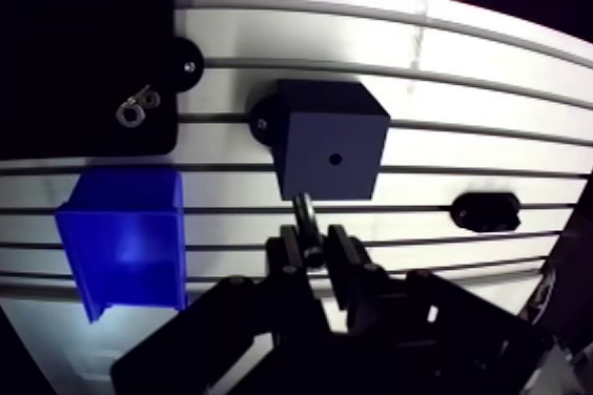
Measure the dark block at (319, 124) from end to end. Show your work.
True size ≈ 9.6 cm
Edges: (319, 81), (319, 200)
Size in the image = 200 - 81 = 119 px
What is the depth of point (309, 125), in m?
0.272
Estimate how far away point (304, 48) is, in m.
0.307
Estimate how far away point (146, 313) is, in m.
0.477
